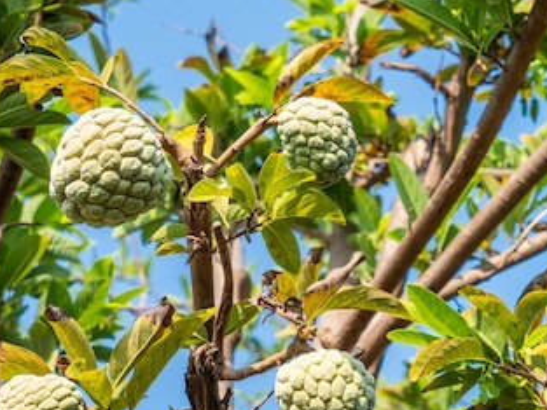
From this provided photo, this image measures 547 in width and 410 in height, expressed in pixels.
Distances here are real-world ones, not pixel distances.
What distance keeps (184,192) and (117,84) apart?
754 millimetres

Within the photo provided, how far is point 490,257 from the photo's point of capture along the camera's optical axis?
315 centimetres

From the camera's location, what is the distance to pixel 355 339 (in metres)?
2.43

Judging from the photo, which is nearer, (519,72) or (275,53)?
(519,72)

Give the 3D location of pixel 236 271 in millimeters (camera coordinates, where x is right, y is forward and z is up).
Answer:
(-85, 3180, -153)

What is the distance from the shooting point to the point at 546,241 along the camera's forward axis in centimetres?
298

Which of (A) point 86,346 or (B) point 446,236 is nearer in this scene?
(A) point 86,346

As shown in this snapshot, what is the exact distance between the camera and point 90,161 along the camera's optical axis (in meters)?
1.63

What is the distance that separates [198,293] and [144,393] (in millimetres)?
150

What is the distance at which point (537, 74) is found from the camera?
294cm

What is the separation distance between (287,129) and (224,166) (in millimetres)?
98

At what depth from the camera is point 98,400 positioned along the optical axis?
1.81 meters

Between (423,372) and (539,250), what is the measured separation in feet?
3.72

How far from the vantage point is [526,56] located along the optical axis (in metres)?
2.22

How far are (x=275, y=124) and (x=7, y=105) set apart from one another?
634 millimetres

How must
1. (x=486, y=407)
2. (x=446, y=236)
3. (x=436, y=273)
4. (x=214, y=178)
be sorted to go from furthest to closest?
(x=446, y=236) > (x=436, y=273) > (x=486, y=407) > (x=214, y=178)

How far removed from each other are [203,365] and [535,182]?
0.91 m

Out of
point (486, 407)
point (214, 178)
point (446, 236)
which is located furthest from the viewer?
point (446, 236)

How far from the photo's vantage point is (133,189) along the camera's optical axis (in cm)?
162

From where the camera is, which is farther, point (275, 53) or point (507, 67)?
point (275, 53)

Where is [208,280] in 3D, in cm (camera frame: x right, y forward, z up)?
(-9, 182, -10)

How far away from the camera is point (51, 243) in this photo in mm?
3120

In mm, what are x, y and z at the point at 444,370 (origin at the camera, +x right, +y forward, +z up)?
(258, 2080, -250)
